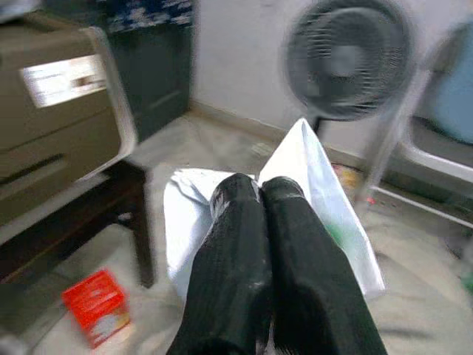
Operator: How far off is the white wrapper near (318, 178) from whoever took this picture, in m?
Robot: 0.122 m
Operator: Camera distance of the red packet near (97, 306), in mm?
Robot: 711 mm
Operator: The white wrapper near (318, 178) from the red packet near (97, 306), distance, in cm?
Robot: 75.8 cm
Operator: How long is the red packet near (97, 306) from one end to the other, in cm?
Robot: 16.3 cm
